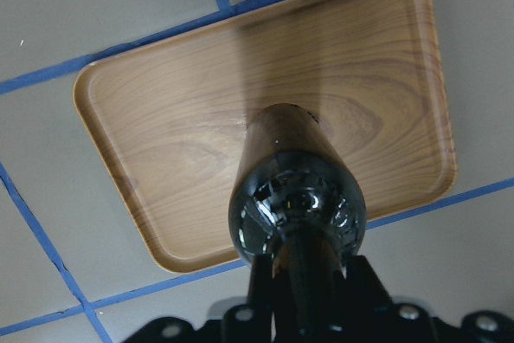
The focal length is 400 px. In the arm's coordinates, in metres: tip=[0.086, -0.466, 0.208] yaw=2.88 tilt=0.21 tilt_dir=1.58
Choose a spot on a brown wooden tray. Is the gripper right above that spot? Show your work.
Brown wooden tray: pixel (347, 50)
Where the gripper would land: (279, 125)
Gap right in the image ≈ 0.060 m
Gap up in the image ≈ 0.066 m
Image right, in the arm's axes = (cos(yaw), sin(yaw)) = (cos(2.88), sin(2.88)) = (-0.966, 0.259)
Image up, in the arm's axes = (-sin(yaw), cos(yaw)) = (-0.259, -0.966)
Move = gap right * image right + gap up * image up = 0.060 * (-0.966, 0.259) + 0.066 * (-0.259, -0.966) = (-0.075, -0.048) m
Goal = tip + move = (0.086, -0.466) + (-0.075, -0.048) = (0.011, -0.514) m
Distance to move = sqrt((-0.075)^2 + (-0.048)^2) = 0.089 m
Lined up (within 0.02 m)? 0.089 >= 0.02, so no
